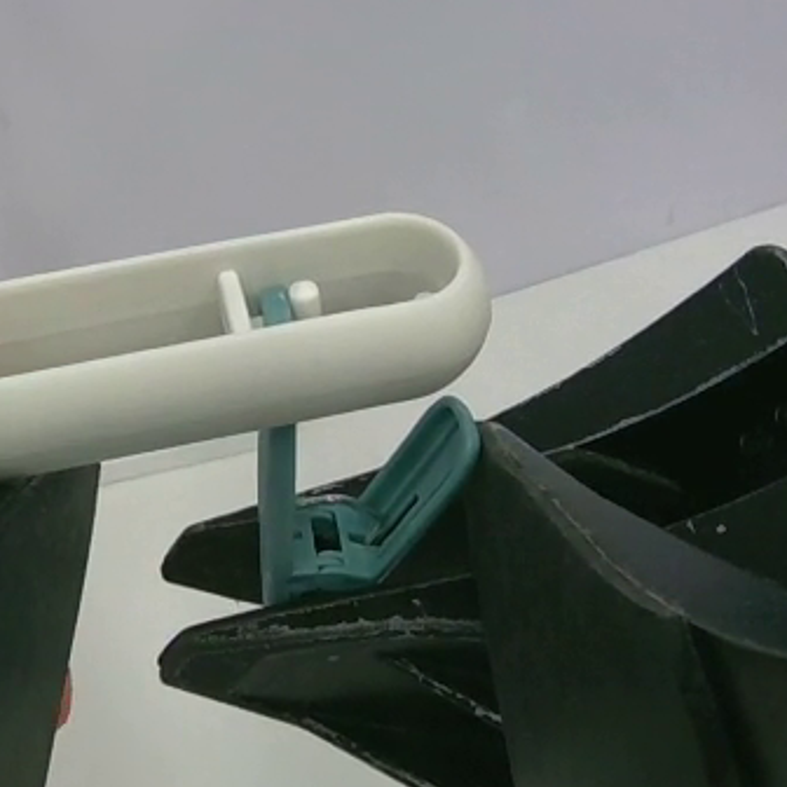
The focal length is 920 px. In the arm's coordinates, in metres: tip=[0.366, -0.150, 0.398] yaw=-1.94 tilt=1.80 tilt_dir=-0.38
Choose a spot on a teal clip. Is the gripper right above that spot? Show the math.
Teal clip: pixel (333, 542)
Where the gripper would land: (275, 449)
Error right in the image ≈ 0.008 m
Error up in the image ≈ -0.005 m
Image right, in the arm's axes = (cos(yaw), sin(yaw)) = (cos(-1.94), sin(-1.94)) = (-0.361, -0.933)
Image up, in the arm's axes = (-sin(yaw), cos(yaw)) = (0.933, -0.361)
Move = error right × image right + error up × image up = 0.008 × (-0.361, -0.933) + (-0.005) × (0.933, -0.361) = (-0.008, -0.006) m
Goal = tip + move = (0.366, -0.150) + (-0.008, -0.006) = (0.358, -0.156) m
Distance to move = √((-0.008)² + (-0.006)²) = 0.010 m
Lined up (within 0.02 m)? 0.010 < 0.02, so yes
